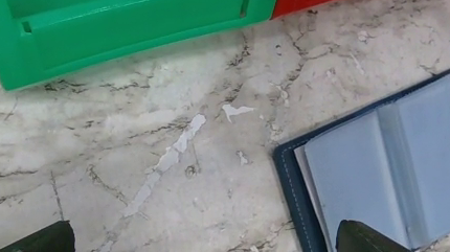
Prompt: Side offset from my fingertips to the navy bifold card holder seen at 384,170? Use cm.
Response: right by 10

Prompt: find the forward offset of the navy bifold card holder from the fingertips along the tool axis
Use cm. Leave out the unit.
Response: 10

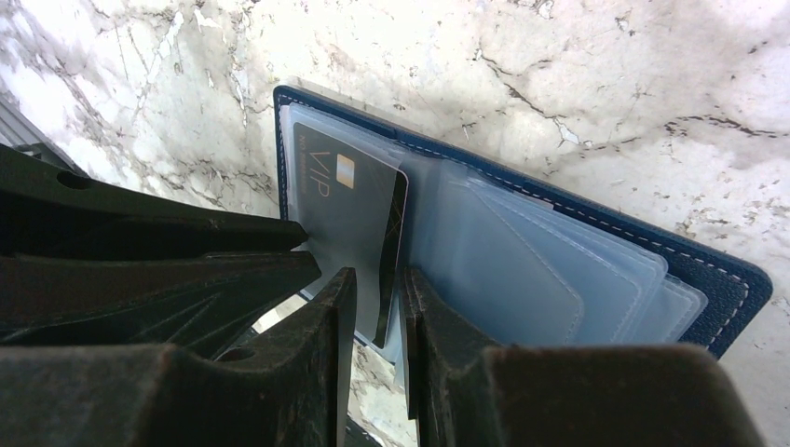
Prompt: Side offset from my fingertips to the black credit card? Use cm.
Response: left by 1

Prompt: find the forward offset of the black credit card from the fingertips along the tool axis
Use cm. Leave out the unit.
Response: 3

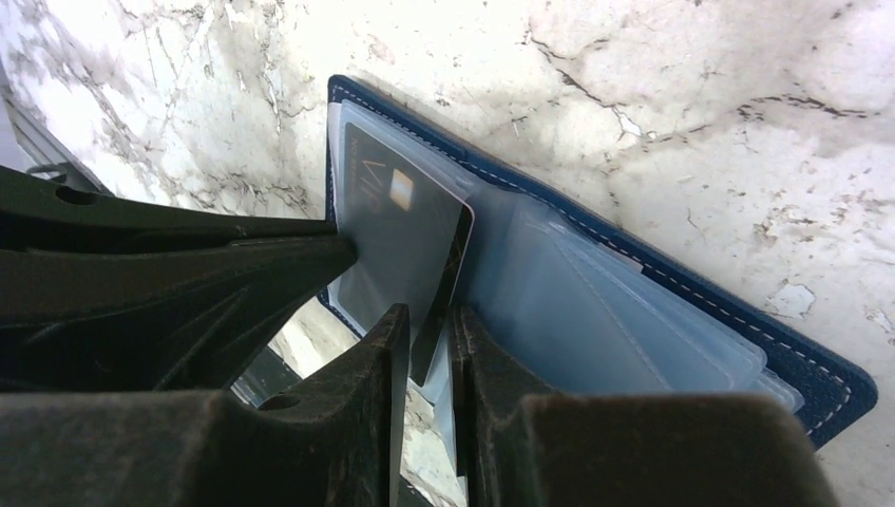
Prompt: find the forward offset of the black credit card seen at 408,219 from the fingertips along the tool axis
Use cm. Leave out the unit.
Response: 2

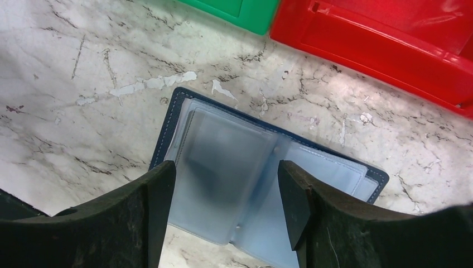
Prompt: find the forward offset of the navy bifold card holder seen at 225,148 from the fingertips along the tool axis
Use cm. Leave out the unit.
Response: 2

